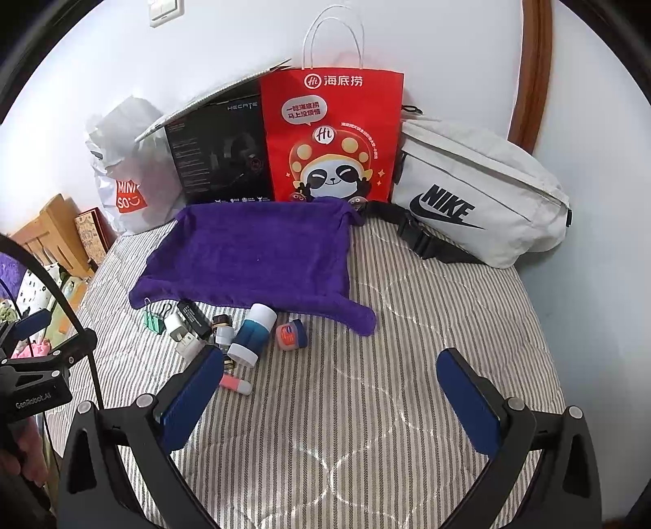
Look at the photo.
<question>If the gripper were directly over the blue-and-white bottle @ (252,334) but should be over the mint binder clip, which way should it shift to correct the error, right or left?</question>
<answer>left</answer>
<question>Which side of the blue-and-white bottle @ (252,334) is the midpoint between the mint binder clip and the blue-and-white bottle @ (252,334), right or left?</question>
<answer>left</answer>
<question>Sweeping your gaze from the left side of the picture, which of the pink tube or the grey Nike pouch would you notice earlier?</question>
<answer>the pink tube</answer>
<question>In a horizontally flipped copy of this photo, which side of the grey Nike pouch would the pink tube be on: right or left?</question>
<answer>right</answer>
